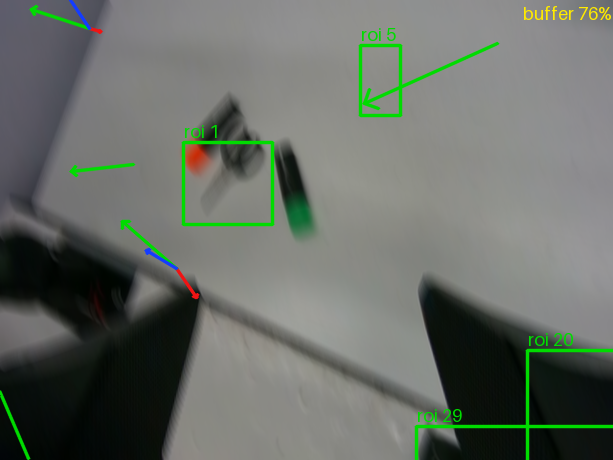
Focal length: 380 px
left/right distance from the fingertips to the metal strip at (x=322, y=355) Looks like 1.0 cm right.
